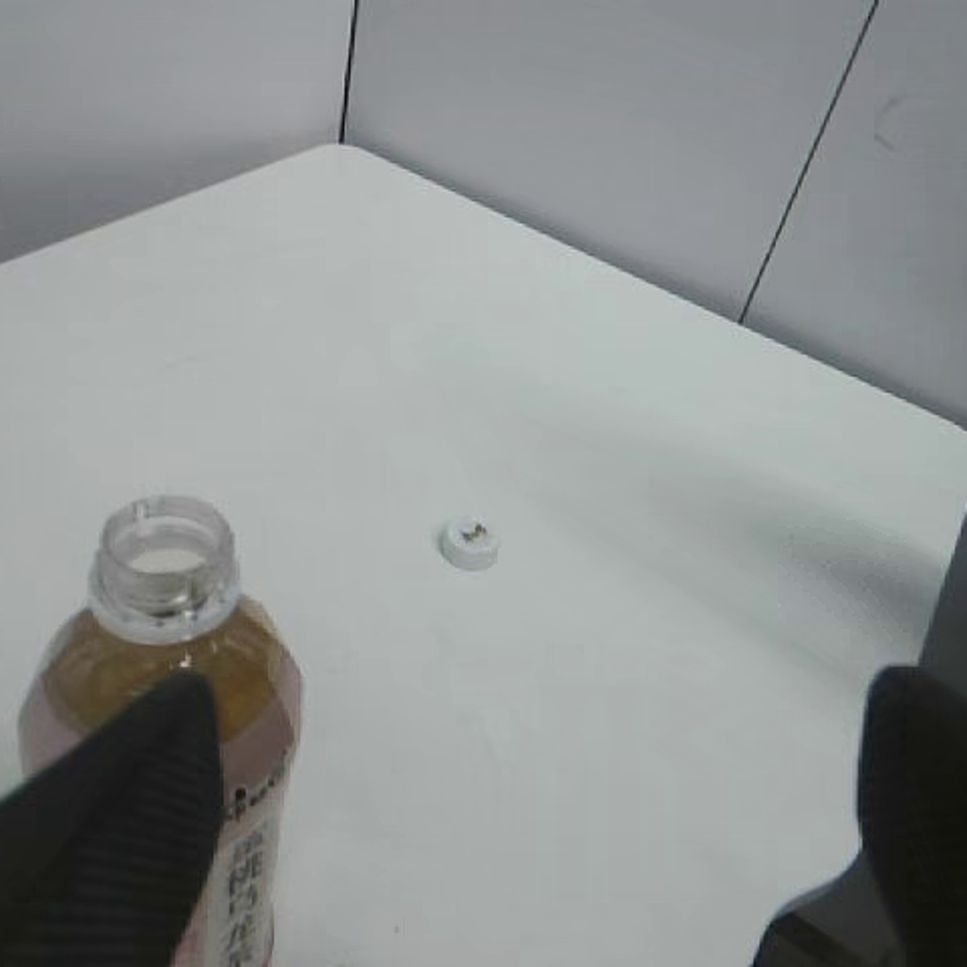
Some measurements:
Operator: Gripper needs to go left or right to reach the bottle? Return JSON.
Robot: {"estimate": "left"}
Operator: How far forward of the tool tip is the bottle, along the tool axis (millimeters)? Return JSON.
Robot: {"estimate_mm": 78}
